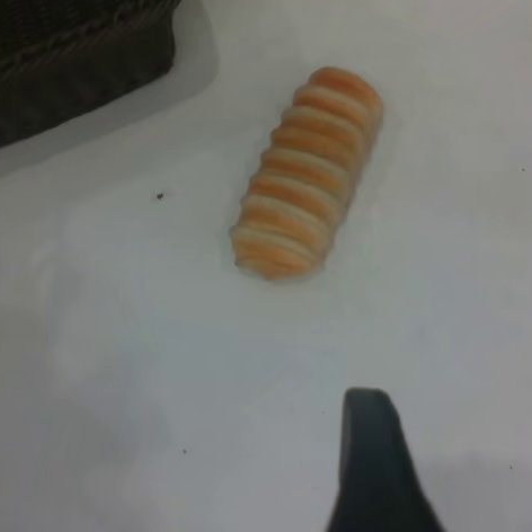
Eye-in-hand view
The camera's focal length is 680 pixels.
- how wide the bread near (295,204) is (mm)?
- 62 mm
